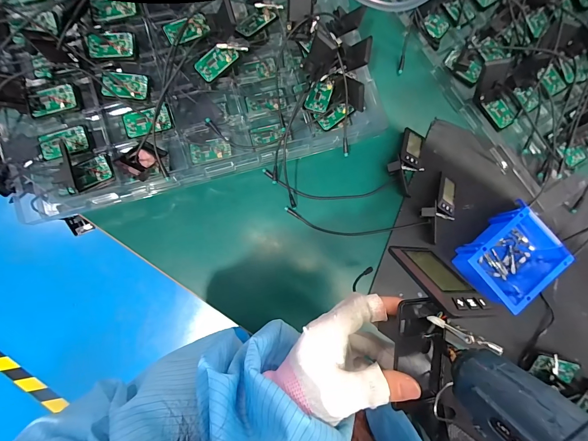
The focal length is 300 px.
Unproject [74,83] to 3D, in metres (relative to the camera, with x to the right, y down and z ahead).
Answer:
(-0.383, -0.241, 0.518)

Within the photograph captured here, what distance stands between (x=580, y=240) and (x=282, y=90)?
64.4 cm

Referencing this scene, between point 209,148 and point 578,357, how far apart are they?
30.73 inches

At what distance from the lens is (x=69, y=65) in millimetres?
488

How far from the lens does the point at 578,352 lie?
0.54m

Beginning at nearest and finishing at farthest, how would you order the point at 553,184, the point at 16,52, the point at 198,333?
the point at 16,52 < the point at 553,184 < the point at 198,333

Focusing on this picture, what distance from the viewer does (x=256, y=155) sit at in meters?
0.56

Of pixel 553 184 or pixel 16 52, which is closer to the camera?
pixel 16 52

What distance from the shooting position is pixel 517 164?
572 mm

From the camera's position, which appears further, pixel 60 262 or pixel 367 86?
pixel 60 262

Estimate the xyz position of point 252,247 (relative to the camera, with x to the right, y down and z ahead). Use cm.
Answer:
(-8.1, 5.3, 57.5)

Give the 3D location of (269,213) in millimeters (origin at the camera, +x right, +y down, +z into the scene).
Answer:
(-47, -15, 576)

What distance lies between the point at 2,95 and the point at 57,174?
6.11 inches

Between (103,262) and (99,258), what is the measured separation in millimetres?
31

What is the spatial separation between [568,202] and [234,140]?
0.66 meters

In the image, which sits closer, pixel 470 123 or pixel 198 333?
pixel 470 123

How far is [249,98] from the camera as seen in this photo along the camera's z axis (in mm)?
572

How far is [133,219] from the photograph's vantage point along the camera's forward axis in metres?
0.56

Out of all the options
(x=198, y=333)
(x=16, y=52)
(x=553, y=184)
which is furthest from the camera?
(x=198, y=333)

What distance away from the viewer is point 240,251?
0.57 metres

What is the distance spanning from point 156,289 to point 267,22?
115.4 centimetres

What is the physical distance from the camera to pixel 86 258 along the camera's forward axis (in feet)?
4.33

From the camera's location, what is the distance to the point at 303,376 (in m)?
0.21
